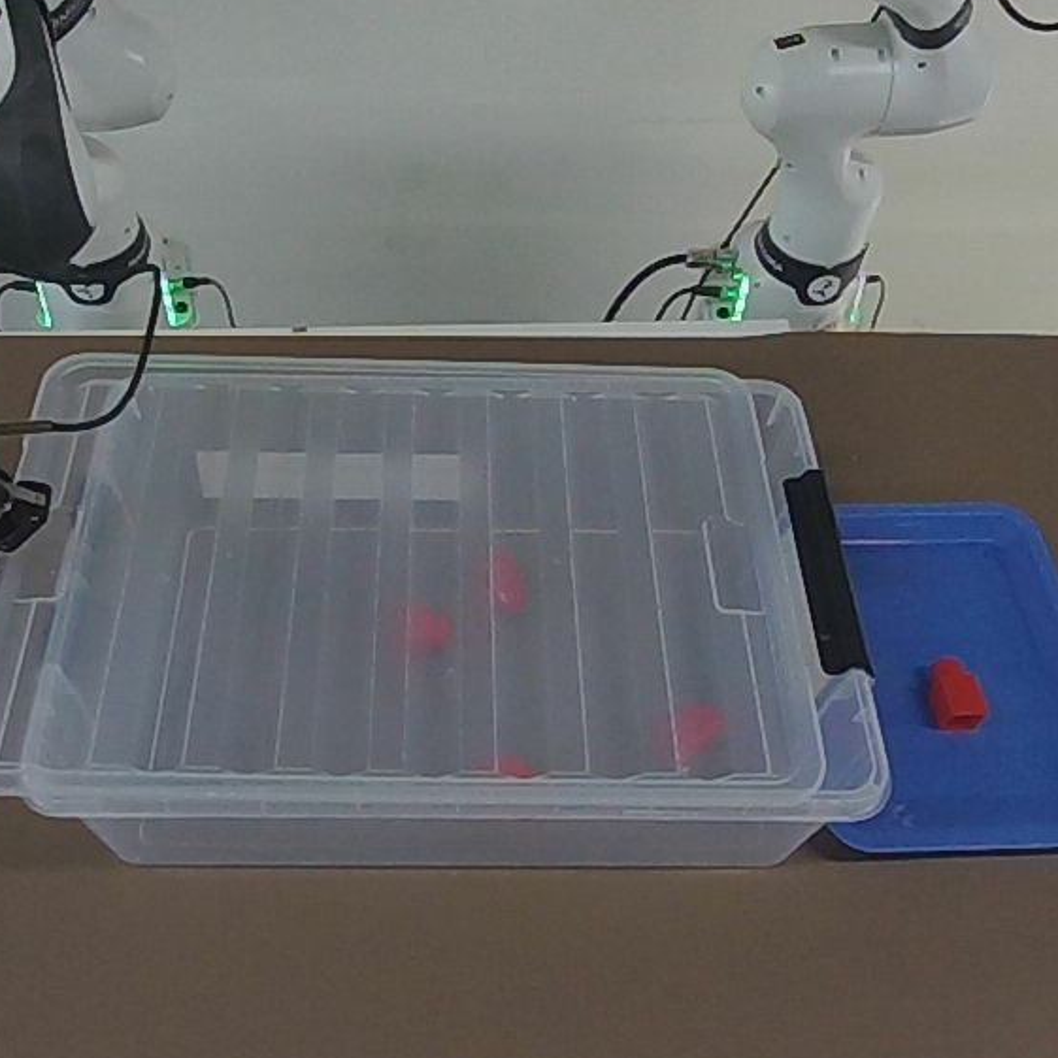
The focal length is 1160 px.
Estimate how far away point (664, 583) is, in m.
0.86
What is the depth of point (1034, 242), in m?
1.97
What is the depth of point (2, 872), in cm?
89.6
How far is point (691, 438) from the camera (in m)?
0.94
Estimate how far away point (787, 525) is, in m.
0.89
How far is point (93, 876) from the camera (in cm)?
89.7
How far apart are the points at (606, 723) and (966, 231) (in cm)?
153.1
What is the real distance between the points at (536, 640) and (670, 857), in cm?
22.9
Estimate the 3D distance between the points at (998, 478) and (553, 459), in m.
0.51
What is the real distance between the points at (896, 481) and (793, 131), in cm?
36.1
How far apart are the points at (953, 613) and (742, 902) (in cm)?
34.8
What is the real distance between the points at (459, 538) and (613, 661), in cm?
15.1
